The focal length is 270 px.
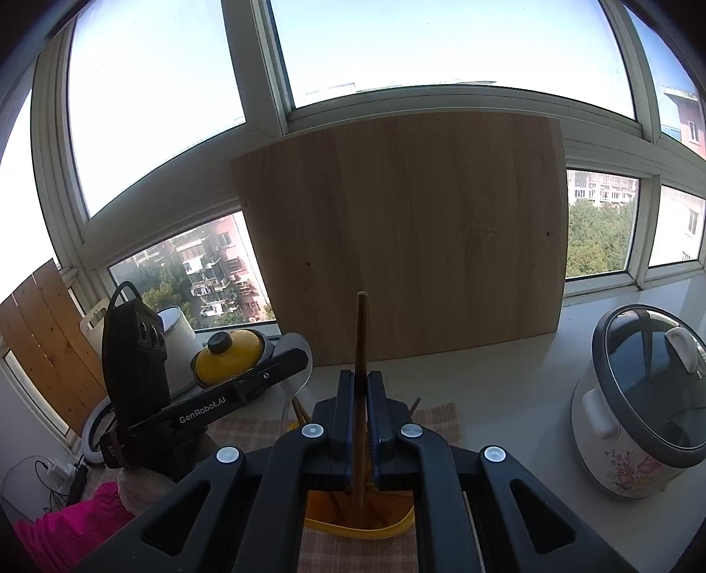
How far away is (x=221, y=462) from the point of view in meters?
0.06

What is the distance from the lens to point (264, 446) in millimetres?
382

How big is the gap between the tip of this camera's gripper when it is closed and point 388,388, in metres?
0.34

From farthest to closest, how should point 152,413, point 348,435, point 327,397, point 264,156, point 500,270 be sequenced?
point 327,397, point 500,270, point 264,156, point 152,413, point 348,435

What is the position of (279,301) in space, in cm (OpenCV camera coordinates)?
(-13.4, -0.8, 46.5)

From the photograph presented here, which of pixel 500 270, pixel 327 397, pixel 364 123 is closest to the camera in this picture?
pixel 364 123

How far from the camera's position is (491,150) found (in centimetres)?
31.9

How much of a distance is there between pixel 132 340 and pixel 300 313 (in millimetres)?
345

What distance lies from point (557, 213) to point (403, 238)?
28.2 cm

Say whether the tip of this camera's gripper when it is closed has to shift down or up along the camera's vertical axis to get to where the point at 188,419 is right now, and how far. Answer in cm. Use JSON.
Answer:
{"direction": "down", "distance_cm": 3.0}

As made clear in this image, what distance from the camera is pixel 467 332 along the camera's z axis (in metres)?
0.46

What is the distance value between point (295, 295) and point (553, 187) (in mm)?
482

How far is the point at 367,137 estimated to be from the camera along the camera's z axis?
332 mm

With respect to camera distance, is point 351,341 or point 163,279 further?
point 163,279

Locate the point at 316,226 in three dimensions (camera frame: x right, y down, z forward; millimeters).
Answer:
(-60, -122, 400)

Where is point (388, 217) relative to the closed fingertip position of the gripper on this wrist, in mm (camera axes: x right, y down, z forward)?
(48, -167, 256)

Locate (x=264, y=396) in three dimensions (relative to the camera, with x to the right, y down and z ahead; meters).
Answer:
(-0.174, 0.174, 0.478)

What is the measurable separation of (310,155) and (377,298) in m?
0.25

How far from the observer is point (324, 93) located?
372mm

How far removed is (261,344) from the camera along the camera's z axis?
19.28 inches

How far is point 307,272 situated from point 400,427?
37.7 centimetres

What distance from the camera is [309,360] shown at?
0.23 m

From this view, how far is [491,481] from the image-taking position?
2.17 inches

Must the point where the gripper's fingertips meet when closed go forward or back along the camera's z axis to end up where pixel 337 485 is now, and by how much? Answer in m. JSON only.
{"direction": "back", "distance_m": 0.064}

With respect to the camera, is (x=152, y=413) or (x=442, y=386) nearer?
(x=152, y=413)

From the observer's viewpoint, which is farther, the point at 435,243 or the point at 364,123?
the point at 435,243

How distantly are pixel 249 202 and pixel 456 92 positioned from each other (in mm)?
404
